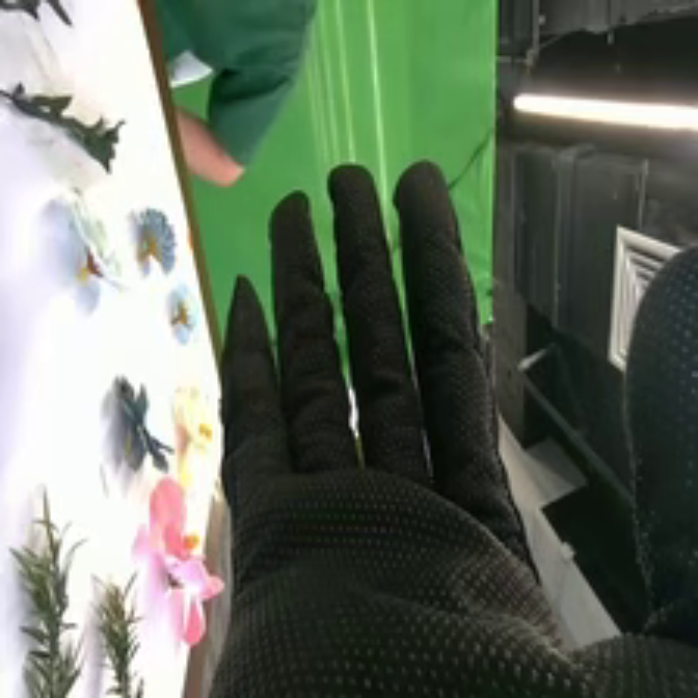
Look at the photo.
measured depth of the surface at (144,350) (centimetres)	26.2
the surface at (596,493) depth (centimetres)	205.3
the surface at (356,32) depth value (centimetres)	107.9
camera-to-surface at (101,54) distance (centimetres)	26.1
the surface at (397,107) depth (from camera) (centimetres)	114.7
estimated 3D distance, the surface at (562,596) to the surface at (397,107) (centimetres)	186.5
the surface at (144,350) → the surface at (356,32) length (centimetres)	99.6
